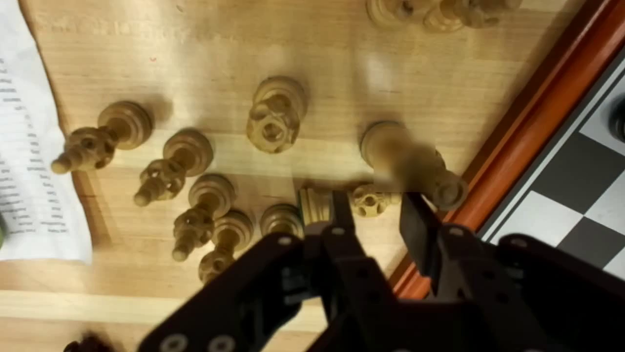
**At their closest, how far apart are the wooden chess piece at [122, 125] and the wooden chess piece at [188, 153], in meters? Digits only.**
0.011

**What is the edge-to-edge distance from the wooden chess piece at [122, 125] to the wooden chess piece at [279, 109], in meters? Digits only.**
0.062

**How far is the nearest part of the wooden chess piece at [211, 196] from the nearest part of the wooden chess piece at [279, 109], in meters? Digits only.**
0.050

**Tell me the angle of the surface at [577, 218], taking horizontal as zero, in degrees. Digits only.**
1

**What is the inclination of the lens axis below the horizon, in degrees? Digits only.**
67

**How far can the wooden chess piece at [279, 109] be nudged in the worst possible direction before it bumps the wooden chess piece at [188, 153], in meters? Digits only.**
0.037

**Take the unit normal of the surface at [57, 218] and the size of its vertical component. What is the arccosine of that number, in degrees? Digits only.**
12

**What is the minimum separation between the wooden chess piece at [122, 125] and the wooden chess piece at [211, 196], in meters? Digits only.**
0.037

